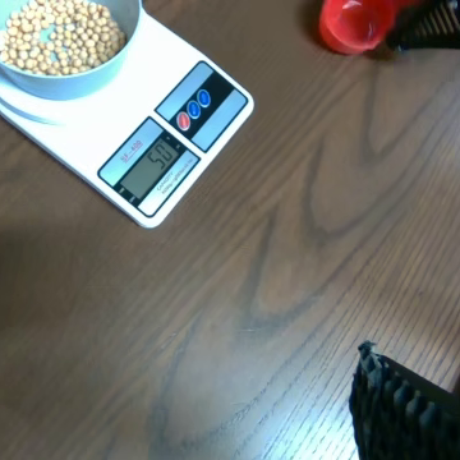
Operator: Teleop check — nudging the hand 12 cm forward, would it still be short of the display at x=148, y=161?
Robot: Yes
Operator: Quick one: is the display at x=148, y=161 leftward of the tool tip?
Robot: Yes
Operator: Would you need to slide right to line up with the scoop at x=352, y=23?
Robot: Yes
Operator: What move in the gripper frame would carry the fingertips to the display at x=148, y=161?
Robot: Shift 0.018 m to the left, 0.025 m down and 0.252 m forward.
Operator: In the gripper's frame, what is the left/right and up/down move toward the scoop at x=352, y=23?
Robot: The sideways and vertical offset from the gripper's axis to the scoop at x=352, y=23 is 0.173 m to the right and 0.076 m up.
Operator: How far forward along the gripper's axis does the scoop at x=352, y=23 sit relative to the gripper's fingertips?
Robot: I'd say 0.373 m.
